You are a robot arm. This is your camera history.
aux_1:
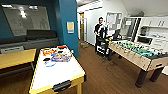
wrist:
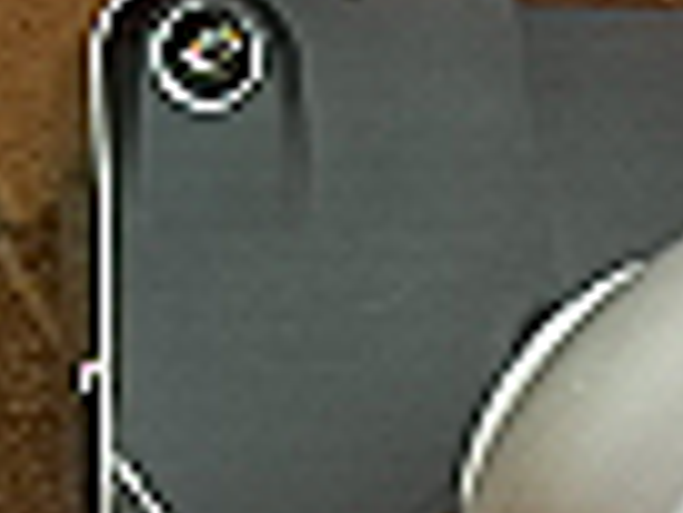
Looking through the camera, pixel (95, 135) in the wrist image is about 429 mm away.
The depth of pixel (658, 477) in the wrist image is 100 mm.
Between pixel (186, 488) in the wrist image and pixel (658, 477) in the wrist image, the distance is 330 mm.
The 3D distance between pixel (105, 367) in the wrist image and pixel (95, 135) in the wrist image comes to 110 mm.
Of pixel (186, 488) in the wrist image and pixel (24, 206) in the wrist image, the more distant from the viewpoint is pixel (24, 206) in the wrist image.
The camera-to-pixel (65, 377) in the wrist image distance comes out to 675 mm.
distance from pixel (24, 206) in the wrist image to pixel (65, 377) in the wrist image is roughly 134 mm
